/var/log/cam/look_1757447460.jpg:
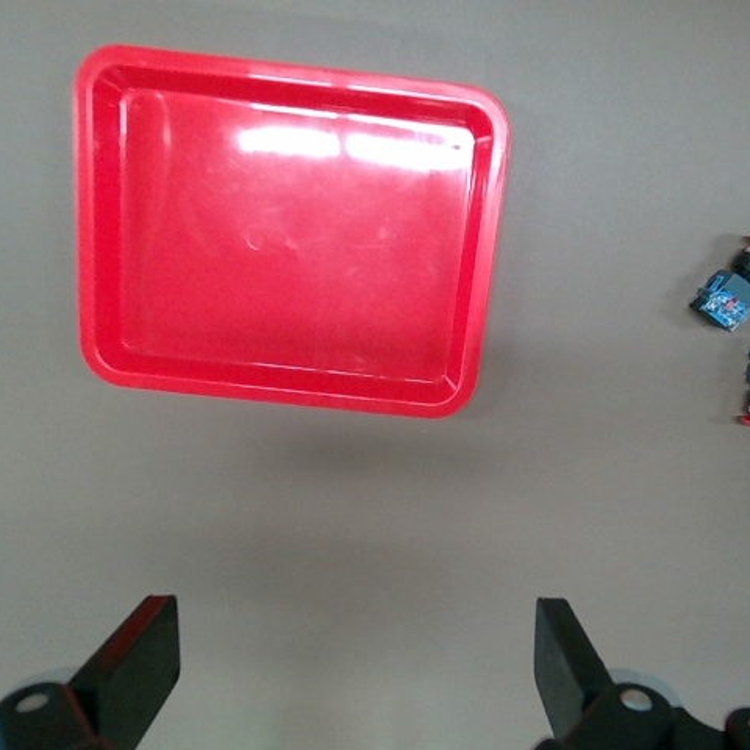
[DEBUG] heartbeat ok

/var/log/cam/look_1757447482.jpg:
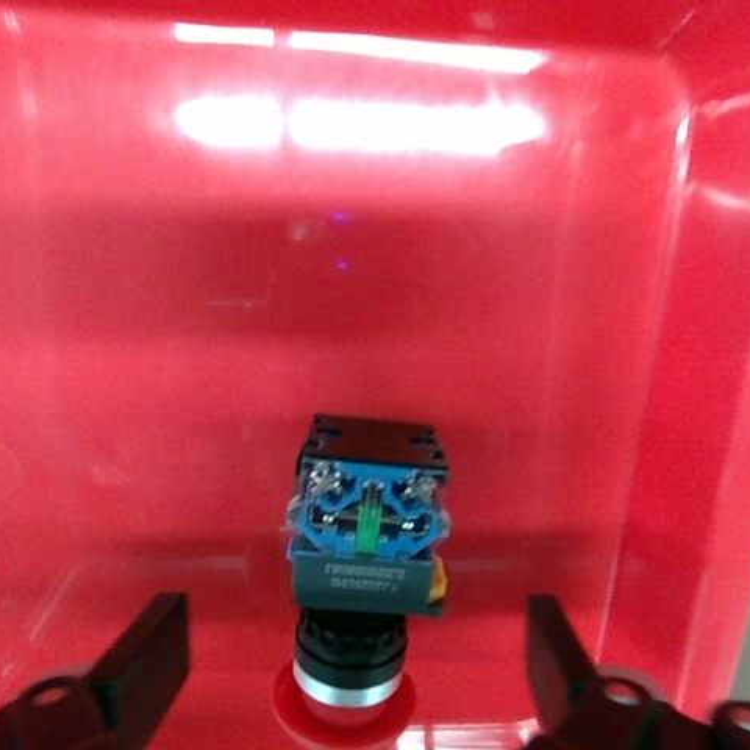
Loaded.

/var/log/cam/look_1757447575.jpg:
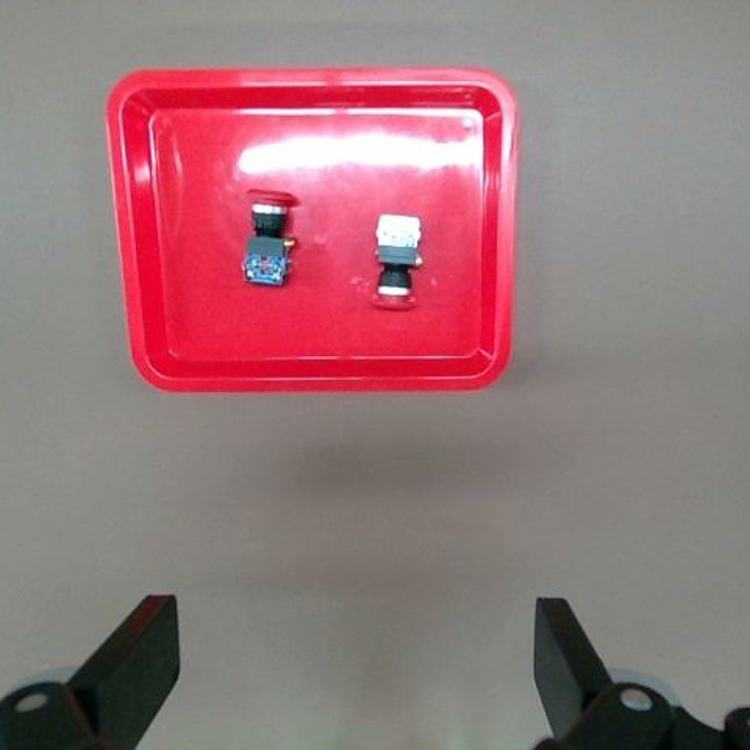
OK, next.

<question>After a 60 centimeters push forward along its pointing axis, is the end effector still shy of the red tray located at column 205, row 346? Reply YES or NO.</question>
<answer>NO</answer>
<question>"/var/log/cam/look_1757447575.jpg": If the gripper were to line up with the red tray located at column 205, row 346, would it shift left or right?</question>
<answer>left</answer>
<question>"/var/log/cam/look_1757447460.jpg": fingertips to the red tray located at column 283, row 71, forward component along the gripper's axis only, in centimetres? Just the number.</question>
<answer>30.7</answer>
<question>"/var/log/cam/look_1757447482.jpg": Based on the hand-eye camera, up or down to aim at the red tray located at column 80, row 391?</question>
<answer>up</answer>
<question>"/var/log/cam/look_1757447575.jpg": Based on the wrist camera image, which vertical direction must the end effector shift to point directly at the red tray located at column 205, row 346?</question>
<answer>up</answer>
